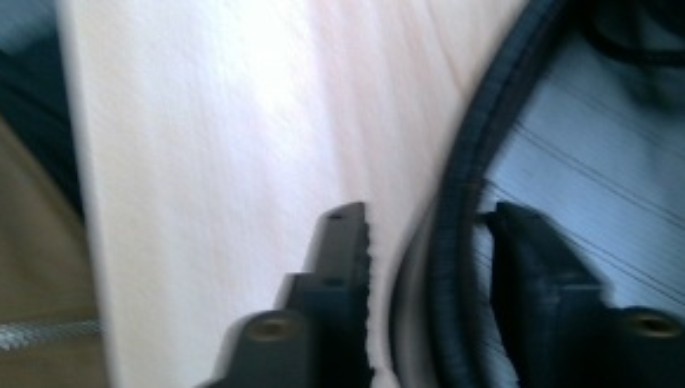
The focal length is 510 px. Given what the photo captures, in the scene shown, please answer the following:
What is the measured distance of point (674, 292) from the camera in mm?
137

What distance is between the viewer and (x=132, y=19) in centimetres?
18.4

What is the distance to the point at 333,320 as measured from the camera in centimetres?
7.5

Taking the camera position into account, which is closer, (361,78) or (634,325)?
(634,325)

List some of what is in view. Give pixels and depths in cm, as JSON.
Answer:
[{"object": "shoe", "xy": [617, 208], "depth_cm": 14.3}]

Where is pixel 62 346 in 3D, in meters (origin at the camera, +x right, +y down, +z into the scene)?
(-0.108, 0.059, 0.205)

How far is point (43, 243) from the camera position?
0.712ft

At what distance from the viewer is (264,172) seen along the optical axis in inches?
6.67

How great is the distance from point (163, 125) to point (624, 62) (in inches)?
5.84

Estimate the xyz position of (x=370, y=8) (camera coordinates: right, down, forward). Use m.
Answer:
(0.009, -0.060, 0.166)

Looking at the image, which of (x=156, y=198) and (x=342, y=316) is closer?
(x=342, y=316)

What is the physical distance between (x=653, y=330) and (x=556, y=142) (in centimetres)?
9.2

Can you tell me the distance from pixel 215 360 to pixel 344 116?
0.089m

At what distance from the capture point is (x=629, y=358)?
0.198ft

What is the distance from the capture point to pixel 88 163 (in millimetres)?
184

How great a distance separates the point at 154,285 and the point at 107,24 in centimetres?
9.2

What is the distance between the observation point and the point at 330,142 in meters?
0.165
